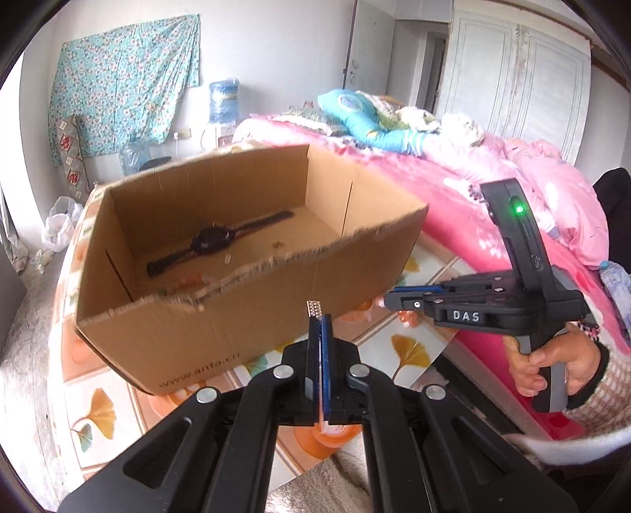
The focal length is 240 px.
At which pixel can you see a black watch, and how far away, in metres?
[213, 239], 0.282 metres

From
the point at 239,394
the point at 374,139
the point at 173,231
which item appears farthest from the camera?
the point at 374,139

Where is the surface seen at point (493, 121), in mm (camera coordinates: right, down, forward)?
(1759, -1434, 1599)

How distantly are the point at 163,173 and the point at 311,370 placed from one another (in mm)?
282

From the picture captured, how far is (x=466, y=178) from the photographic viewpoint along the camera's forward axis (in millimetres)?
574

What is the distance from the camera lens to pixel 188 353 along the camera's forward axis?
142 mm

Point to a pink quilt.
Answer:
[532,190]

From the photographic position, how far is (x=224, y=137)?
5.489ft

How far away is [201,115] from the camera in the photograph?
159.8 cm

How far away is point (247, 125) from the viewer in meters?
0.801

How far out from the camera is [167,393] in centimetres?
15.8

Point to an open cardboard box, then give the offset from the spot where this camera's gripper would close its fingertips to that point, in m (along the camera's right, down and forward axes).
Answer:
(252, 316), offset (-0.042, -0.002, 0.026)

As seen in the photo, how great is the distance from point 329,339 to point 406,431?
0.051m

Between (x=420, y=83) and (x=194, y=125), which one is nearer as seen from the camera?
(x=194, y=125)

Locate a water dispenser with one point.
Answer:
[223, 107]

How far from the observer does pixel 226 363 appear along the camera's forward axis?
17.7cm

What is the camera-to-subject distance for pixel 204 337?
0.142m

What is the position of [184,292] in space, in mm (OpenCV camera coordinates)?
(-142, 28, 233)

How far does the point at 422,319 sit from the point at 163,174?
34.4cm

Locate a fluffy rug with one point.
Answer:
[327,485]

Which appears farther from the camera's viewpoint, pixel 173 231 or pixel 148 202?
pixel 173 231

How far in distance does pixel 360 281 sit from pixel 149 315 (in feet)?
0.551
